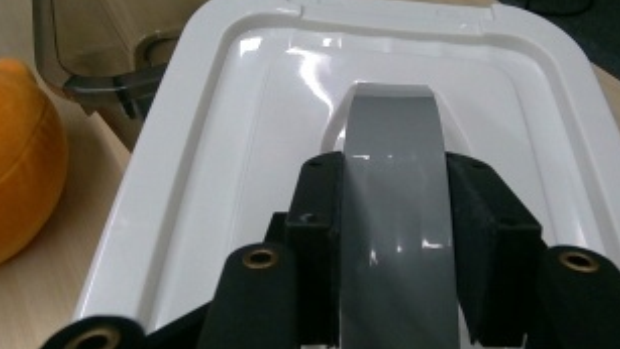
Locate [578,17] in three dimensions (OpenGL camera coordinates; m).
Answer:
(1.003, 0.588, -1.526)

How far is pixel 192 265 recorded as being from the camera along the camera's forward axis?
0.430 feet

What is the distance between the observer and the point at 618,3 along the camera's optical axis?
1574 mm

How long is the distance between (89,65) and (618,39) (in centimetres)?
176.0

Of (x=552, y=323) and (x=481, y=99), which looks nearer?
(x=552, y=323)

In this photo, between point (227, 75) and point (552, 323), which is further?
point (227, 75)

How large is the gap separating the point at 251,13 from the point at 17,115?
17.0cm

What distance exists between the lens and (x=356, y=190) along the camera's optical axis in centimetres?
9.1

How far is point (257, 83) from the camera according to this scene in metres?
0.18

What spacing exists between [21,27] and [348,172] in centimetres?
48.3

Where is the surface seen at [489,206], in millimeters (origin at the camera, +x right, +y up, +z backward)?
(32, -6, -76)

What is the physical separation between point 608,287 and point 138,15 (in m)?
0.44

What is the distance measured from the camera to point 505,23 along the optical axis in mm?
196

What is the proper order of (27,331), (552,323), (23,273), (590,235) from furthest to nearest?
(23,273) → (27,331) → (590,235) → (552,323)

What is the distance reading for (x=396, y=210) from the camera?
88 millimetres

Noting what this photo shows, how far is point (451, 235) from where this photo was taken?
0.08m

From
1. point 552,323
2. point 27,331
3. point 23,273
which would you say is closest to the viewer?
point 552,323

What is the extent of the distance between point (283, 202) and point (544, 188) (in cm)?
9.8

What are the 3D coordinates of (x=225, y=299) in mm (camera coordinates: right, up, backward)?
(-11, -17, -61)

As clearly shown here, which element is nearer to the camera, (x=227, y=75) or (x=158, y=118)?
(x=158, y=118)

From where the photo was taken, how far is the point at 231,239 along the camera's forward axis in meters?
0.14

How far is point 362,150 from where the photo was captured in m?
0.10

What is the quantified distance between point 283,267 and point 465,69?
155mm
